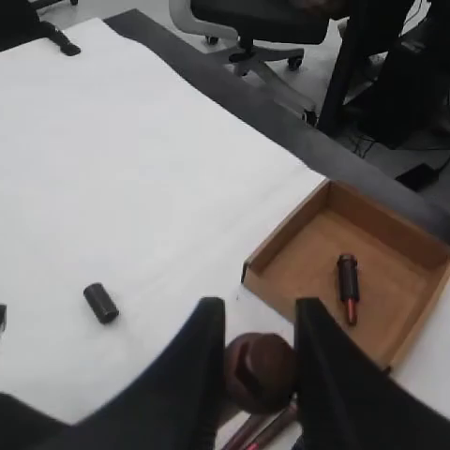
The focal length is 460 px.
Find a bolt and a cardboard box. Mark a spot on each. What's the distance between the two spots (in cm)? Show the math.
Bolt: at (258, 370), depth ≈ 10.7 cm
Cardboard box: at (288, 254), depth ≈ 47.6 cm
Offset across the image ≈ 3.3 cm
Depth offset = 47.6 - 10.7 = 36.9 cm
Distance = √(offset across the image² + depth offset²) = √(3.3² + 36.9²) = 37.0 cm
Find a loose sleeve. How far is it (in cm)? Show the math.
Position in the image: (102, 302)
Edge pixels: (90, 284), (112, 321)
Apparent size = √((112 - 90)² + (321 - 284)²) = 43 px
Real size ≈ 3.8 cm
Depth = focal length × real size / apparent size = 460 × 3.8 / 43 = 40.7 cm
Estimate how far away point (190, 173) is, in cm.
53.1
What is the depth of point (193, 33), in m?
1.479
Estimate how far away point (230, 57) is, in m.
1.638
